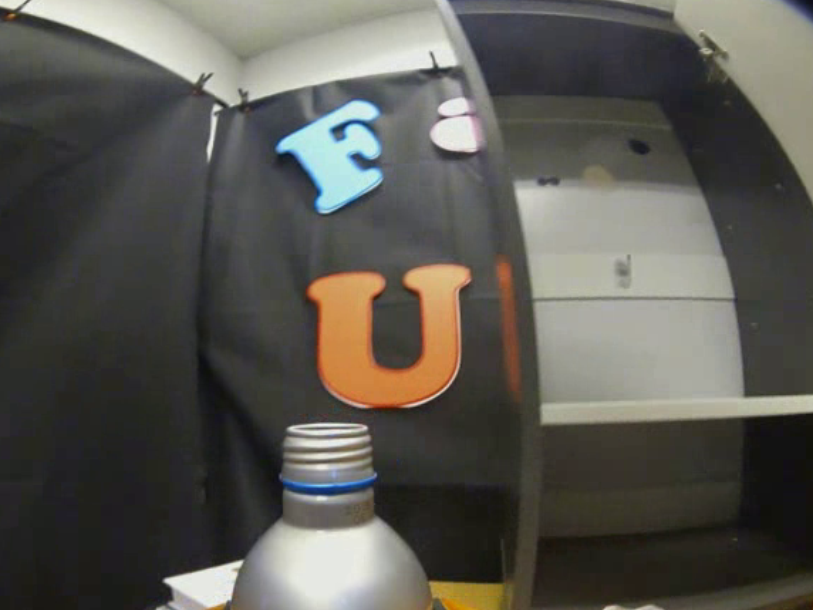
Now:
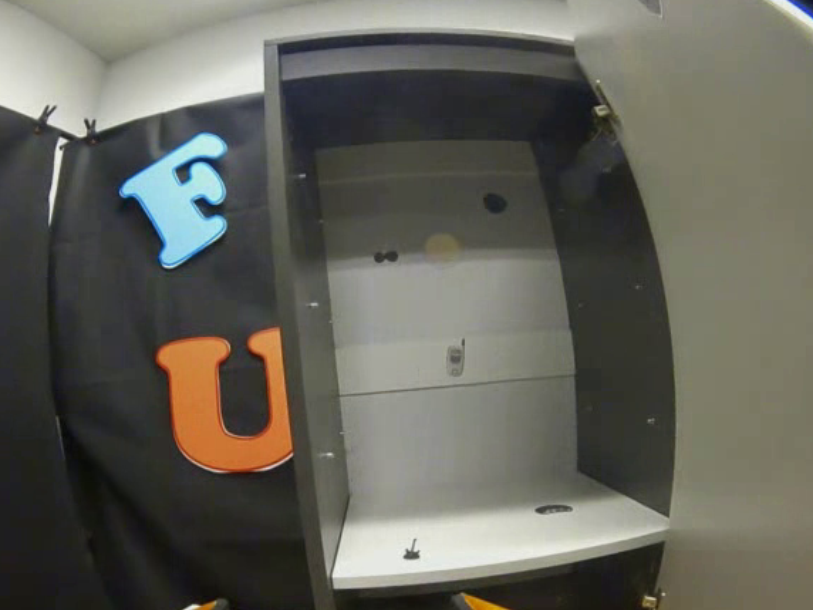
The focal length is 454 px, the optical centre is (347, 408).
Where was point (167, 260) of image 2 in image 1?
[322, 206]
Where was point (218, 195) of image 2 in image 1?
[373, 151]
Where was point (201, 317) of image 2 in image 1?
[355, 256]
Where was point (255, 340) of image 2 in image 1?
[410, 276]
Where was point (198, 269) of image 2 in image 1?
[353, 214]
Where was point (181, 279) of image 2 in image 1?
[336, 223]
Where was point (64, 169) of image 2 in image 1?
[219, 130]
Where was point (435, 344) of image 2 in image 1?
[603, 258]
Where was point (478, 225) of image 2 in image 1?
[627, 162]
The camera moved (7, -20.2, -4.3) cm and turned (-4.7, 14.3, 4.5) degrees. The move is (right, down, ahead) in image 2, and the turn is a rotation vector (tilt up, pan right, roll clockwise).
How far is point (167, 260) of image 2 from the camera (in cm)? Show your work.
In image 1: (322, 206)
Lens distortion: too large to triangulate
Depth ≈ 83.7 cm
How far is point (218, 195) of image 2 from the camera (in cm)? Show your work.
In image 1: (373, 151)
Lens distortion: too large to triangulate
Depth ≈ 82.1 cm
